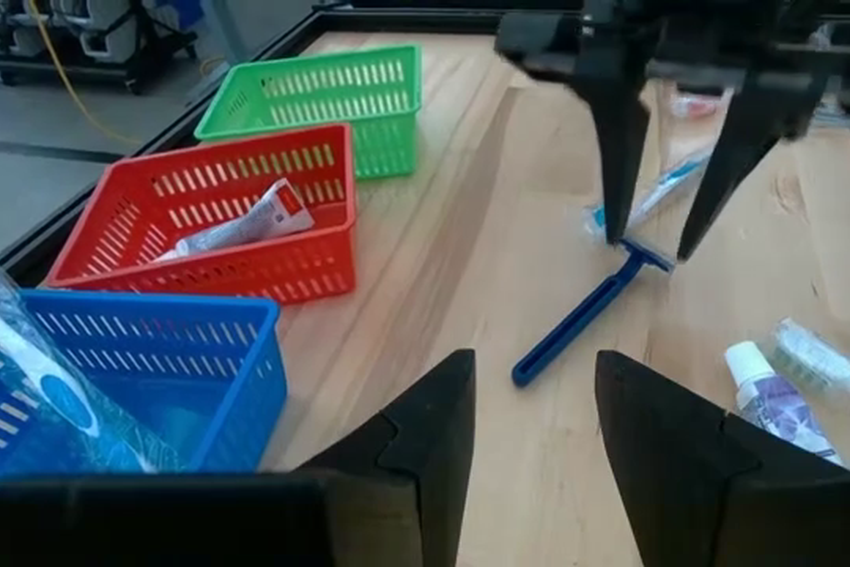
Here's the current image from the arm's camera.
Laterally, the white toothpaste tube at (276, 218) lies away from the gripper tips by 150 mm to the left.
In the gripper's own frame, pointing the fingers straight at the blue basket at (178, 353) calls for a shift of 169 mm to the left and 63 mm down.
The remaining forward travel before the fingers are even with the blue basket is 132 mm.
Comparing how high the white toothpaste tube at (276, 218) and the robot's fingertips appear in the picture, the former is higher.
